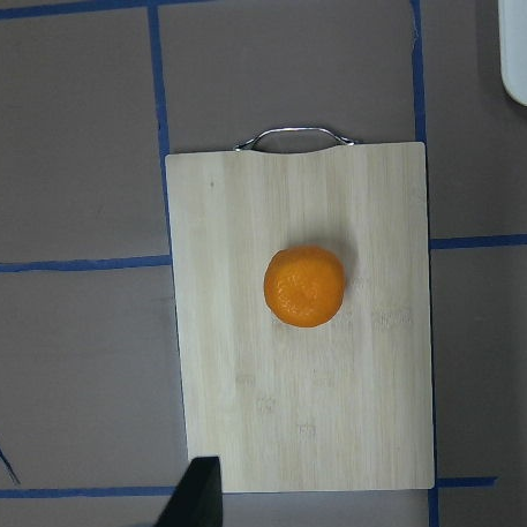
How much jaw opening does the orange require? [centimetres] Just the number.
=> 6.7
